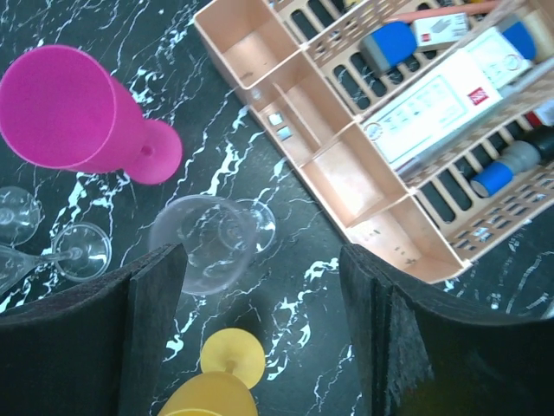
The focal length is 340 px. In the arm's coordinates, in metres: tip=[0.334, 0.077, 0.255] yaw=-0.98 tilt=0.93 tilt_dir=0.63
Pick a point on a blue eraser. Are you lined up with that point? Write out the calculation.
Blue eraser: pixel (387, 47)
Going straight down, the gripper lands at: (275, 235)
Gap right in the image ≈ 0.120 m
Gap up in the image ≈ 0.199 m
Image right, in the arm's axes = (cos(yaw), sin(yaw)) = (cos(-0.98), sin(-0.98)) = (0.557, -0.830)
Image up, in the arm's axes = (-sin(yaw), cos(yaw)) = (0.830, 0.557)
Move = gap right · image right + gap up · image up = 0.120 · (0.557, -0.830) + 0.199 · (0.830, 0.557) = (0.232, 0.011) m
Target = tip + move = (0.334, 0.077) + (0.232, 0.011) = (0.566, 0.088) m
Distance to move = √(0.232² + 0.011²) = 0.232 m
Lined up (within 0.02 m)? 0.232 ≥ 0.02, so no
